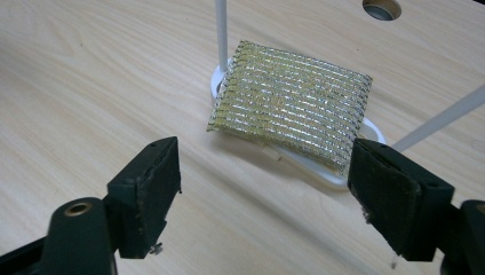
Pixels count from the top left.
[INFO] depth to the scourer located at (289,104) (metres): 0.204
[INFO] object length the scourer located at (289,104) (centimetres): 12.3
